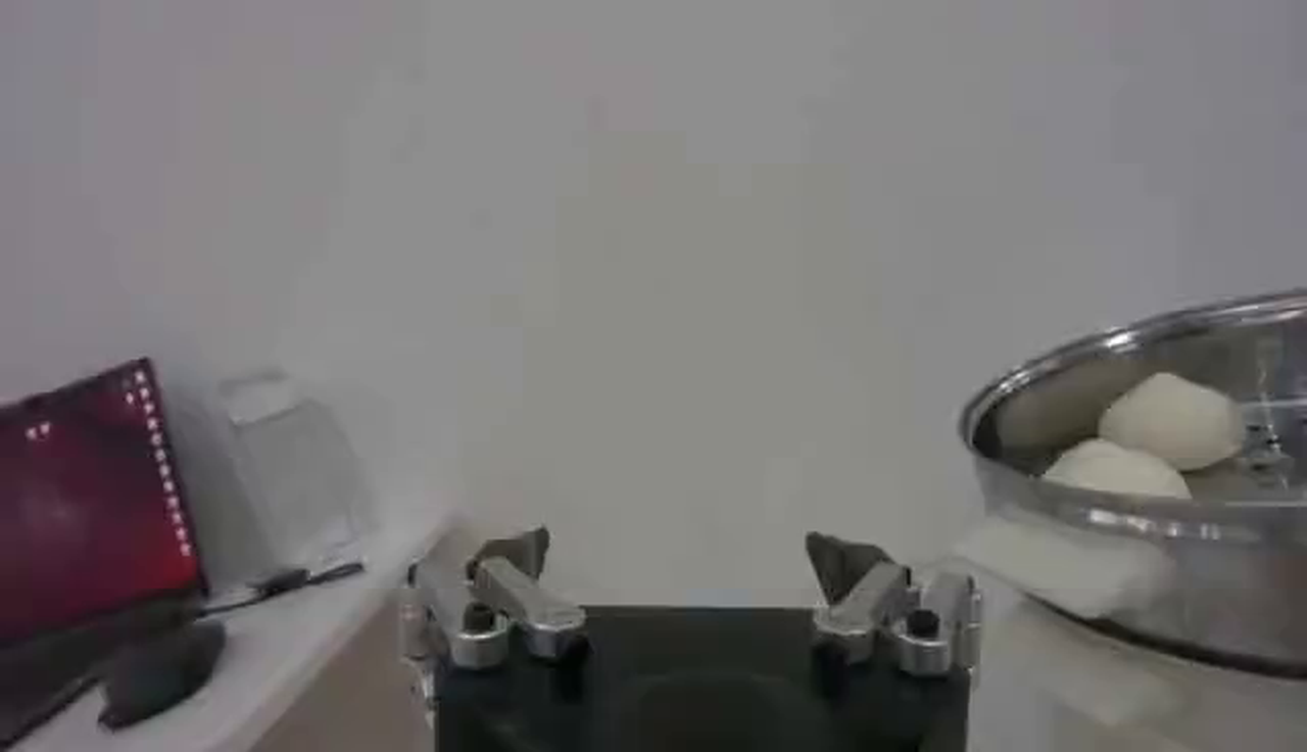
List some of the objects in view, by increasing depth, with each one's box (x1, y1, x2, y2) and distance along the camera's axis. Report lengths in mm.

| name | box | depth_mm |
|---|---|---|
| metal steamer pot | [960, 290, 1307, 678] | 264 |
| white steamed bun | [1044, 439, 1191, 499] | 367 |
| white steamed bun | [1099, 372, 1246, 470] | 412 |
| black computer mouse | [100, 623, 225, 730] | 460 |
| clear plastic container | [219, 370, 372, 570] | 684 |
| red screen monitor | [0, 360, 204, 644] | 694 |

